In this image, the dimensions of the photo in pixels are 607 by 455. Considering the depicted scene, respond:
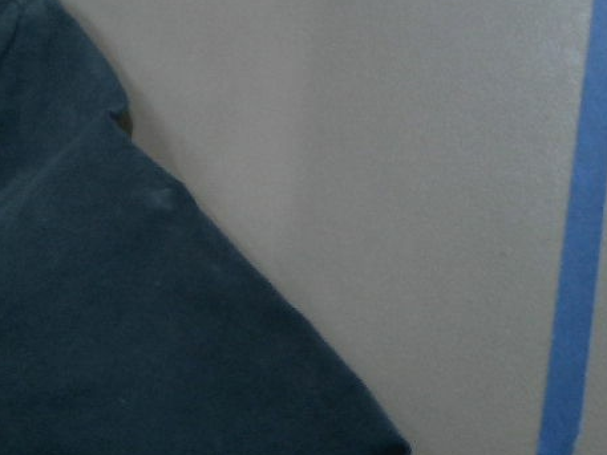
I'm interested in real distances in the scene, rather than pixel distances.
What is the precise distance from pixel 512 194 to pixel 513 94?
0.032m

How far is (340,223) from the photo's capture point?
189mm

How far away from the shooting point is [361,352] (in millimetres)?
180

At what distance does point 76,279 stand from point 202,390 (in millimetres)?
56

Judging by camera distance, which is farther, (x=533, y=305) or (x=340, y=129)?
(x=340, y=129)

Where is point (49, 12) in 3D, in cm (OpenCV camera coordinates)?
(-9.2, -7.8, 22.3)

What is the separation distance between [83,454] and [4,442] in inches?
1.01

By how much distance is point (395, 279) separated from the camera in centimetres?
18.2

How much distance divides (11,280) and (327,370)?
0.351 ft

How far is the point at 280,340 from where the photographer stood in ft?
0.602

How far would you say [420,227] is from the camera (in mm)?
183

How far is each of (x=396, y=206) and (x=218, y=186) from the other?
5.9 cm

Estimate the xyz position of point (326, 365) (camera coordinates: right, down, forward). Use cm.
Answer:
(0.7, 3.9, 17.8)

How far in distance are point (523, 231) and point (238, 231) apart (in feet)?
0.286

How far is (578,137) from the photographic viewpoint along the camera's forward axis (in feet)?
0.582

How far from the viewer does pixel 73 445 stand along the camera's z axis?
0.185 meters

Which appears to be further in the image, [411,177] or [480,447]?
[411,177]

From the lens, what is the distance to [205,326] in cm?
18.9

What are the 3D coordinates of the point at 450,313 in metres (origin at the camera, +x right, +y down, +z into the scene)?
(0.042, 0.025, 0.176)

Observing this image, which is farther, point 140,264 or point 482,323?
point 140,264

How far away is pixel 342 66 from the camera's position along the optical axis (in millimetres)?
200
